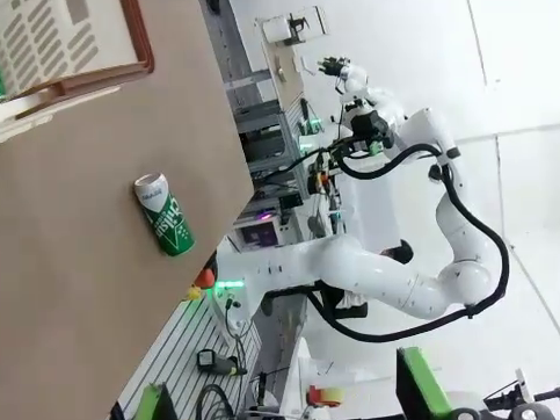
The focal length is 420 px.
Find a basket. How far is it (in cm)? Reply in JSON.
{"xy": [128, 29], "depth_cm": 29.3}
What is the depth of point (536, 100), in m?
3.611
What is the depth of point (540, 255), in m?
4.023
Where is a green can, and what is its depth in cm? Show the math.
Position in the image: (165, 216)
Edge pixels: (148, 221), (179, 206)
Size in pixels = sqrt((179 - 148)**2 + (221 - 206)**2) = 34 px
True size ~ 5.6 cm
Depth = focal length * true size / size in pixels = 420 * 5.6 / 34 = 69.2 cm
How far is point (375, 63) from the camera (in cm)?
390.2
